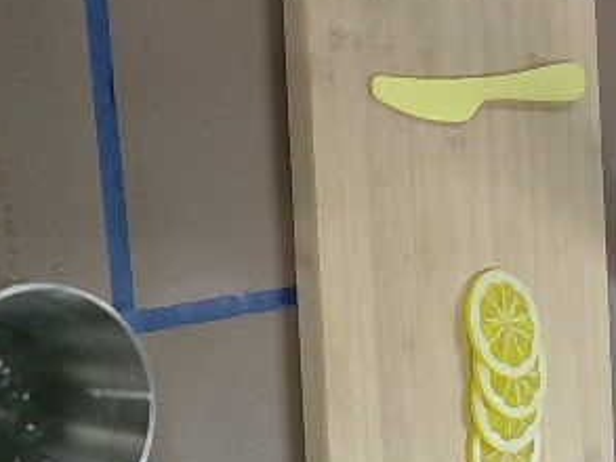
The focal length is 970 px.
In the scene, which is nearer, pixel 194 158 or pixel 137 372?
pixel 137 372

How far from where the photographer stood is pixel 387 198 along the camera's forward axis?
18.84 inches

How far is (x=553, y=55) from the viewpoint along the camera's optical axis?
571 millimetres

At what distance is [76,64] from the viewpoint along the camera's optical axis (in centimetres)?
39.4

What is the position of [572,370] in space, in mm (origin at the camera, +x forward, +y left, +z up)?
(572, -157, -83)

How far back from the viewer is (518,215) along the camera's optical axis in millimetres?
544

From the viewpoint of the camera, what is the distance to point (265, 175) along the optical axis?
1.485ft

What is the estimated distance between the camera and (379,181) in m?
0.476

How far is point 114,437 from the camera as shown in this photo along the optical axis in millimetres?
190

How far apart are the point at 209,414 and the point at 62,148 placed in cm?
13.1

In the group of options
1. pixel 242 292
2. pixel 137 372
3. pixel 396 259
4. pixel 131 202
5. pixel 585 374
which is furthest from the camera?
pixel 585 374

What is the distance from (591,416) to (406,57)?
0.252 metres

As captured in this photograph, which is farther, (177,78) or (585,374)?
(585,374)

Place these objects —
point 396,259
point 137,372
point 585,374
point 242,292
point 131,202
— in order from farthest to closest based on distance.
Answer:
point 585,374
point 396,259
point 242,292
point 131,202
point 137,372

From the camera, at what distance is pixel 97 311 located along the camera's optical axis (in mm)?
179

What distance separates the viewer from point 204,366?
1.395ft

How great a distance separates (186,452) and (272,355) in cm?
6.2

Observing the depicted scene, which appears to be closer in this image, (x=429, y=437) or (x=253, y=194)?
(x=253, y=194)

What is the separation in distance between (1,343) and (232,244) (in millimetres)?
243

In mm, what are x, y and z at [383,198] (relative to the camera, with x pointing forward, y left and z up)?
(477, -37, 16)

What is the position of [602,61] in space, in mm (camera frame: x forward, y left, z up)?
(628, -188, 108)

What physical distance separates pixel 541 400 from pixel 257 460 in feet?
0.583

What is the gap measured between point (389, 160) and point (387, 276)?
0.187 ft
